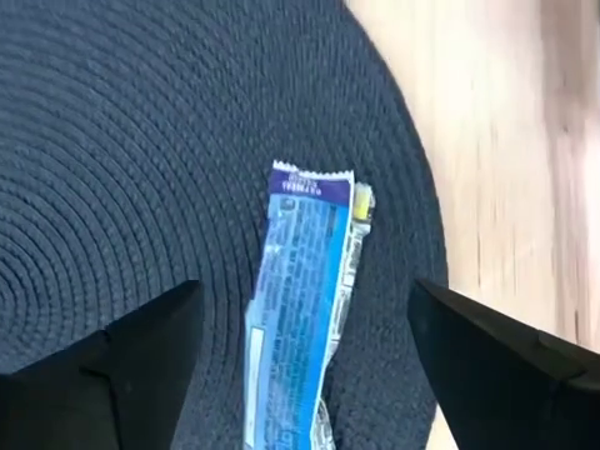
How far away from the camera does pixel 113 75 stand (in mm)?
157

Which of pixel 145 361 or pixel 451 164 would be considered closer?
pixel 145 361

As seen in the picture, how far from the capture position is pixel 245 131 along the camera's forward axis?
16.1 cm

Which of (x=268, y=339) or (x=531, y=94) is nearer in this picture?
(x=268, y=339)

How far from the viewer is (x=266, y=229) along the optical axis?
0.530 feet

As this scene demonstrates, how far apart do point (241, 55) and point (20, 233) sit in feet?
0.379

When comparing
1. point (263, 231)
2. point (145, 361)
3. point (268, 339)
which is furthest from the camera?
point (263, 231)

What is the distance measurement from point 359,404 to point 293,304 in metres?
0.061

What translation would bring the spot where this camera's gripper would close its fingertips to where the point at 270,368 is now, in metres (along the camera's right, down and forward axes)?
(-0.013, 0.030, 0.032)

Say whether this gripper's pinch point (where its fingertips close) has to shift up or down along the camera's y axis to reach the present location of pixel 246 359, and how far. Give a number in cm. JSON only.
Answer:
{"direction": "down", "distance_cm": 2.8}

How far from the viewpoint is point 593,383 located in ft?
0.192

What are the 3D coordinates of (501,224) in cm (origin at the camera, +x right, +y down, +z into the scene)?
(8.3, 0.0, 17.2)

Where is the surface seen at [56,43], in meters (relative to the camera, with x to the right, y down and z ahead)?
(-0.098, -0.073, 0.156)

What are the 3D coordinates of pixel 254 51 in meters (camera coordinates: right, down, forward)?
(-0.018, -0.069, 0.160)

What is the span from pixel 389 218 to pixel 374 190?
0.041ft

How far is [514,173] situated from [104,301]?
0.578 feet

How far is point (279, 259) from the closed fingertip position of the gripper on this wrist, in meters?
0.035

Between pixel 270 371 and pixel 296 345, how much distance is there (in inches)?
0.53

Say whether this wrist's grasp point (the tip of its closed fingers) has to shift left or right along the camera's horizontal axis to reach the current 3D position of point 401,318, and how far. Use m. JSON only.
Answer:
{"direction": "right", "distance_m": 0.039}

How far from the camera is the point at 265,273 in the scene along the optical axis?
14.3cm

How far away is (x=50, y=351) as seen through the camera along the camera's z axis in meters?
0.160

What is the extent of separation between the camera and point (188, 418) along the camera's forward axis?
0.540 feet

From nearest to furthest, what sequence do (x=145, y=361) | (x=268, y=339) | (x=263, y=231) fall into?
(x=145, y=361)
(x=268, y=339)
(x=263, y=231)

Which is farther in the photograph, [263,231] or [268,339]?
[263,231]

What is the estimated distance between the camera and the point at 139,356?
6.6cm

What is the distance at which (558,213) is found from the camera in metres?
0.173
